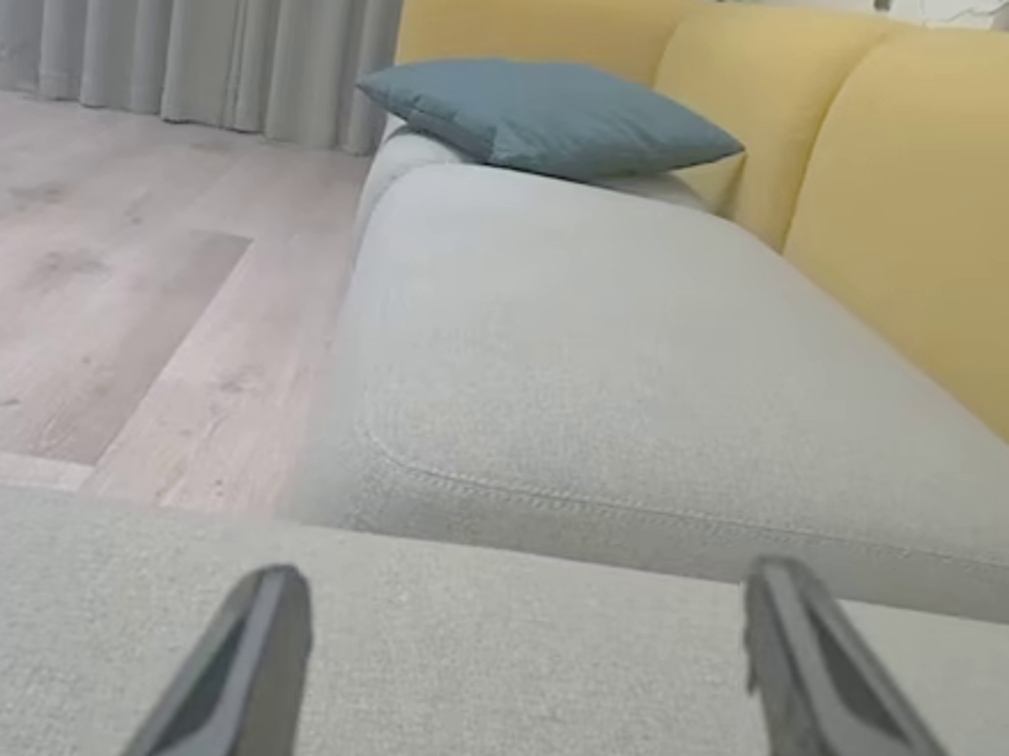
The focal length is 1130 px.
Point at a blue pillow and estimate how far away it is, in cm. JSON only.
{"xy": [555, 120], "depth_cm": 170.3}
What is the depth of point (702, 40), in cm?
238.1
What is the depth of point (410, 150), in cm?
181.7
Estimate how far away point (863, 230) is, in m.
1.415
